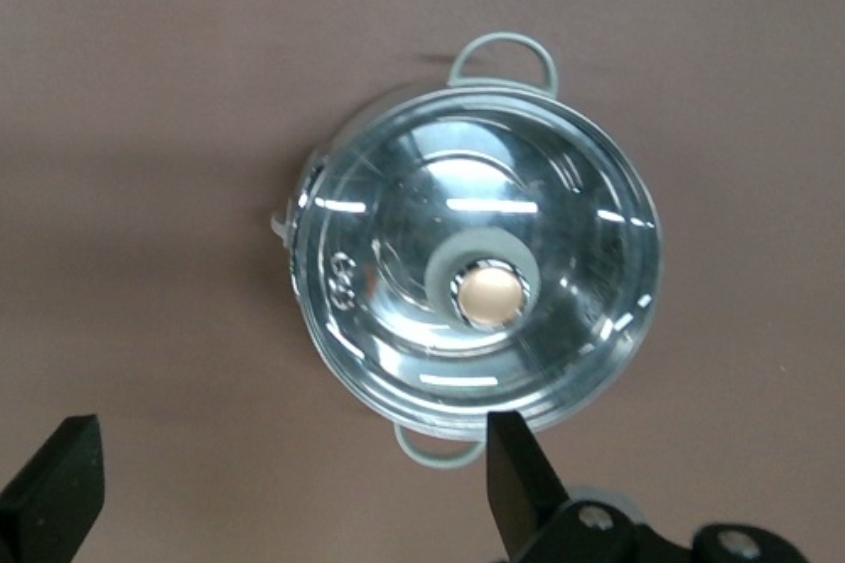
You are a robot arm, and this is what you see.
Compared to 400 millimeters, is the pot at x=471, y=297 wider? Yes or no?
No
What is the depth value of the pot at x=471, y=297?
0.383 meters
